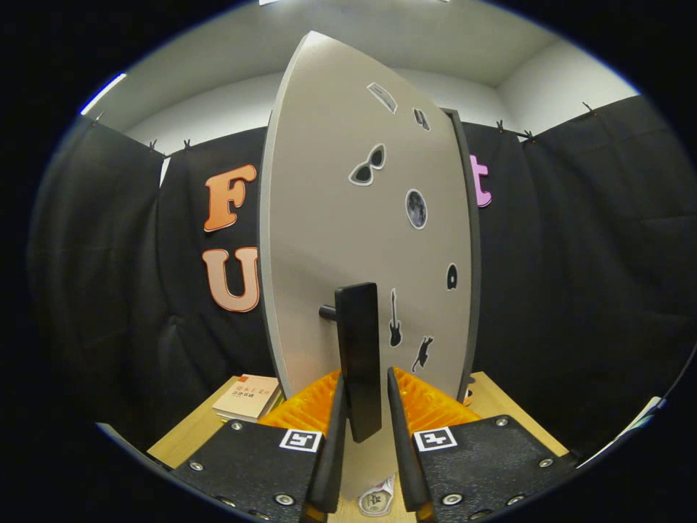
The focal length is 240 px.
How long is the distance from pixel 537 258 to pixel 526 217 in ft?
0.73

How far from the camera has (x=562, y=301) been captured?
2.378ft

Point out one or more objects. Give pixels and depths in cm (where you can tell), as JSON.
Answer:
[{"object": "book", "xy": [248, 396], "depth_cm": 56.6}, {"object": "shoe cabinet door", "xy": [335, 218]}]

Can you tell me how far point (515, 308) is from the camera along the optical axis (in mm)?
859

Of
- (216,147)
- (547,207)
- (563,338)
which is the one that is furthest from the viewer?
(216,147)

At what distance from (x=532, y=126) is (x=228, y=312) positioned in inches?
73.12

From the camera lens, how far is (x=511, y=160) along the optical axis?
856 millimetres

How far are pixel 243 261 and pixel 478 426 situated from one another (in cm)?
93.6

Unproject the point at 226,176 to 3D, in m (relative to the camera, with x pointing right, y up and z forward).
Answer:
(-0.549, 0.433, 0.902)

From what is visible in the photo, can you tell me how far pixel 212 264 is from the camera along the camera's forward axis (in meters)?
0.88

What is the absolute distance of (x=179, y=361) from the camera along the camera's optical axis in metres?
0.81

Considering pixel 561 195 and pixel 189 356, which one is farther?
pixel 189 356

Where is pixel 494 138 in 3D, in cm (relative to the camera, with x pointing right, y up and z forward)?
(69.7, 71.9, 86.5)

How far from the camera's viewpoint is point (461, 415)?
0.07 metres

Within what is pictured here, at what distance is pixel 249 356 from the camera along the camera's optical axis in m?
0.88

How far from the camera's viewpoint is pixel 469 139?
0.88 meters

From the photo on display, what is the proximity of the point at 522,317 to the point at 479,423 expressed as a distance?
3.650ft

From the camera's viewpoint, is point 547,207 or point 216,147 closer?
point 547,207
